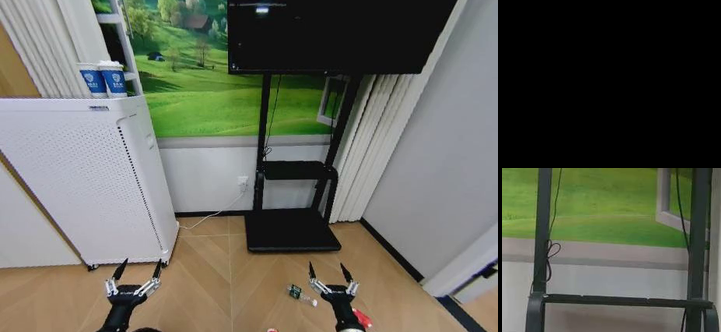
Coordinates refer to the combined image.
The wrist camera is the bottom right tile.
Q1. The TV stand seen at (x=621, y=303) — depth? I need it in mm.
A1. Roughly 797 millimeters from the viewpoint.

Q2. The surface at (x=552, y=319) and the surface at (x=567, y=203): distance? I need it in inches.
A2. That's roughly 16.8 inches.

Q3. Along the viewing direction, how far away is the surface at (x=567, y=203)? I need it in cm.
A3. Roughly 110.8 centimeters.

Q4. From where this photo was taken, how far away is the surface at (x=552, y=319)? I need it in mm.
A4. Around 1051 millimeters.

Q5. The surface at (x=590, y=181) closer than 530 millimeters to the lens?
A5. nope

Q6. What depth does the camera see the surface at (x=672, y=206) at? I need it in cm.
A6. It's 117.9 centimeters away.

